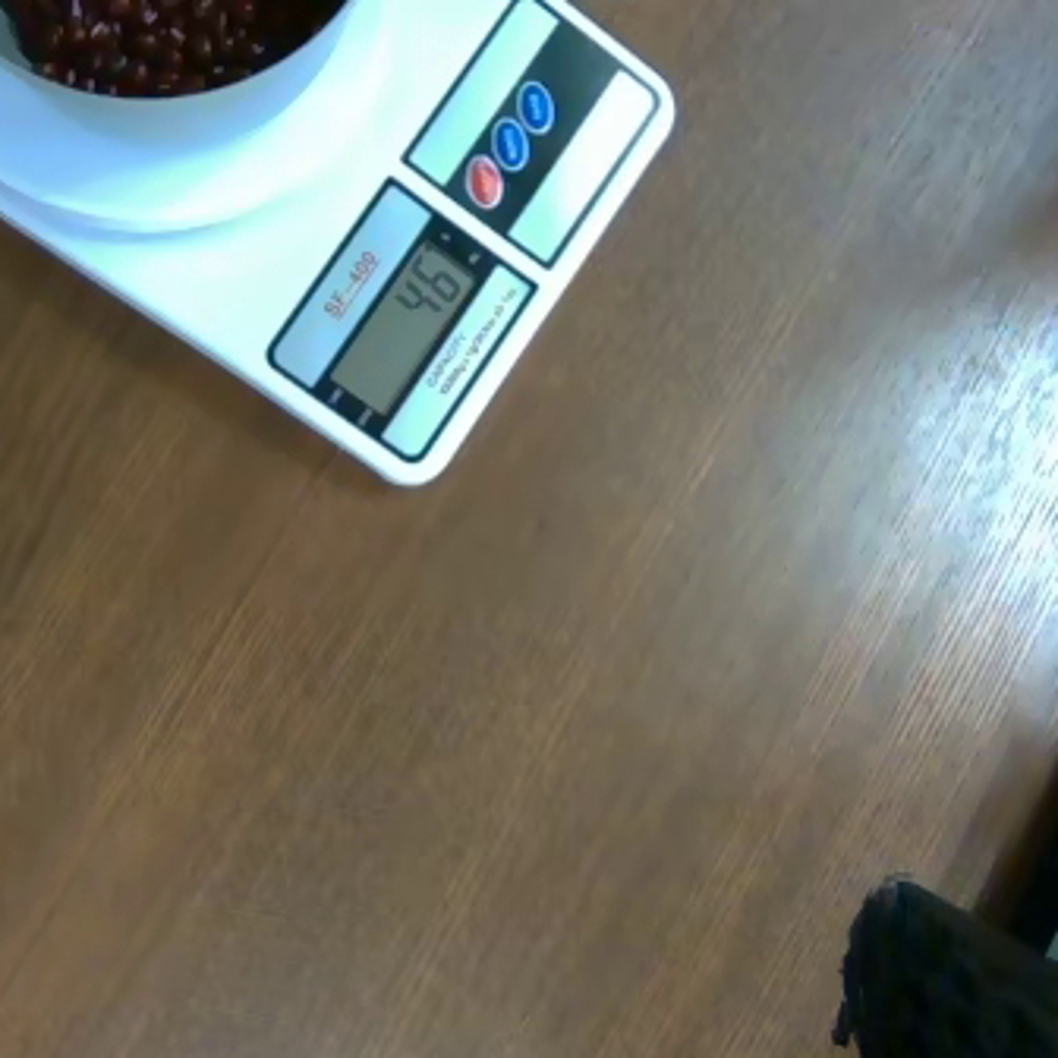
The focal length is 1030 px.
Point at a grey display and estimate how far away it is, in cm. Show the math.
Location: (426, 297)
Opposite edges: (357, 399), (452, 258)
Size in pixels = √((452 - 357)² + (399 - 258)²) = 170 px
Real size ≈ 5.2 cm
Distance = focal length · real size / size in pixels = 1030 · 5.2 / 170 = 31.5 cm
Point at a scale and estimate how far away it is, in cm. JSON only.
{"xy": [341, 215], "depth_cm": 30.4}
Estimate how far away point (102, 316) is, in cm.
32.1
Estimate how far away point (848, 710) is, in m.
0.325
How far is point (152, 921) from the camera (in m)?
0.308
